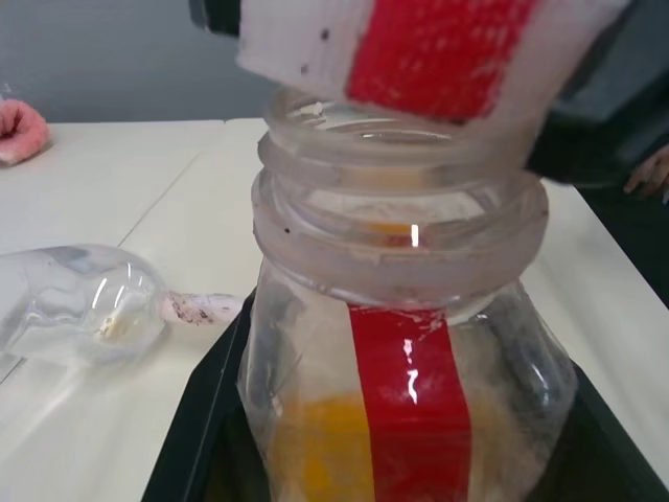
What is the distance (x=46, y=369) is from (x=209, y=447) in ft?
0.809

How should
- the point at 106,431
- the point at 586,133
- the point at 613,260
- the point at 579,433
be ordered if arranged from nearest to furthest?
1. the point at 579,433
2. the point at 586,133
3. the point at 106,431
4. the point at 613,260

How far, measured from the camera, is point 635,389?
0.744 ft

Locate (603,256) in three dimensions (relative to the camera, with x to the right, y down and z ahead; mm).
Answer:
(203, 8, 317)

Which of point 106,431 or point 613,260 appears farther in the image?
point 613,260

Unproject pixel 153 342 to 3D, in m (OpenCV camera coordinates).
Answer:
(-0.111, 0.058, 0.250)

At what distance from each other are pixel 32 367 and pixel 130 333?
0.215 feet

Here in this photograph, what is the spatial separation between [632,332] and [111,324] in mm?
313

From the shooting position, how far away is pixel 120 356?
240mm

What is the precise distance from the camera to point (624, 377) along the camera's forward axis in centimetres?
23.3

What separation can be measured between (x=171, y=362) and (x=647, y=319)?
297 millimetres

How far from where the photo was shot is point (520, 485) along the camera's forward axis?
0.204 feet

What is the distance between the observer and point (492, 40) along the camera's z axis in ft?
0.249

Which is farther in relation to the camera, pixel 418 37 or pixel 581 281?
pixel 581 281

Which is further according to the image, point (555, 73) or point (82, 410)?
point (82, 410)

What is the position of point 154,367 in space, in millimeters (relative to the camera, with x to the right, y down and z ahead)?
(-106, 70, 241)

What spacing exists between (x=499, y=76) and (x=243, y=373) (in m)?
0.071

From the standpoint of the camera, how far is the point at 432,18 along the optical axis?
0.076 metres

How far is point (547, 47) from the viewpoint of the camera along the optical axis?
75 mm

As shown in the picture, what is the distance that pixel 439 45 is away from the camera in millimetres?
77

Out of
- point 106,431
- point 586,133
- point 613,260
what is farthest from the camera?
point 613,260

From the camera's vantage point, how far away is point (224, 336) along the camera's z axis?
7.4cm

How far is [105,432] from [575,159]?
245 millimetres
